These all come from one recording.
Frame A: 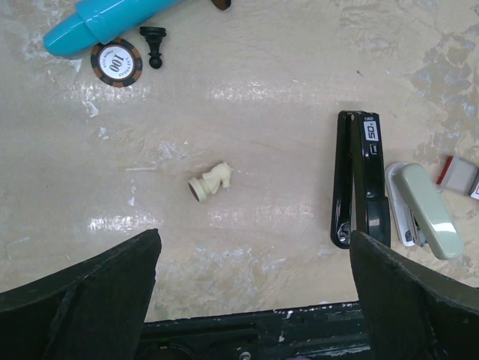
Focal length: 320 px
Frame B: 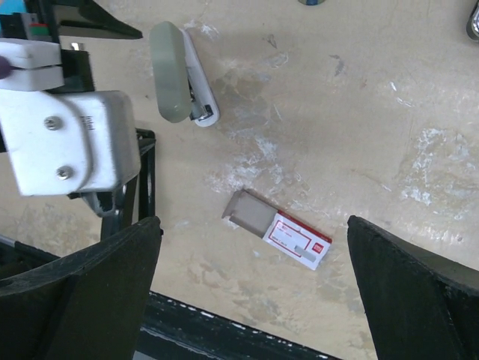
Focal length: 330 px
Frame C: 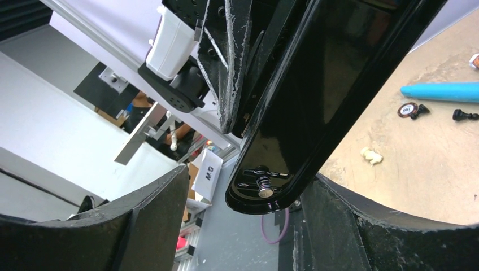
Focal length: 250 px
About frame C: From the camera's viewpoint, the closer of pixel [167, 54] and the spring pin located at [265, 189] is the spring pin located at [265, 189].
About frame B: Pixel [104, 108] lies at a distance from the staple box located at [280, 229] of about 267 mm.
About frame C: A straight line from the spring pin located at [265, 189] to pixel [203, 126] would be 928 mm long.
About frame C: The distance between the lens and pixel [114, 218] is 68 mm.
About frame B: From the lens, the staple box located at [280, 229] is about 362 mm away.
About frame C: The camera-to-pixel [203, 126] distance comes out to 1012 mm.
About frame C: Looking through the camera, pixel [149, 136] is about 1344 mm away.
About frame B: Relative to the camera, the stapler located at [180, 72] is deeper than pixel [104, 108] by 182 mm.
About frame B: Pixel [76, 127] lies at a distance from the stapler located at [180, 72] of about 200 mm.
